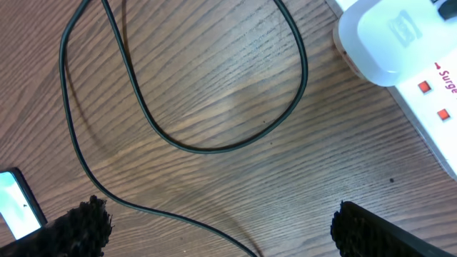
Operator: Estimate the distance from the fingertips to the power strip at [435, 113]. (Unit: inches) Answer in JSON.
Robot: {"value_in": 6.0}
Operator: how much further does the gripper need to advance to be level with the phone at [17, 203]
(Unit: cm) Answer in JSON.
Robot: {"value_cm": 17.7}
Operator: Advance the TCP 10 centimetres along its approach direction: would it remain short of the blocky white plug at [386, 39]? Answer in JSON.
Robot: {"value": false}
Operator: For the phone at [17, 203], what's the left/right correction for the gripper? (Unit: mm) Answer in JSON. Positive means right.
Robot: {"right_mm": -297}
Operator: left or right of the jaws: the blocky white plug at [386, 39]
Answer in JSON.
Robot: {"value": "right"}
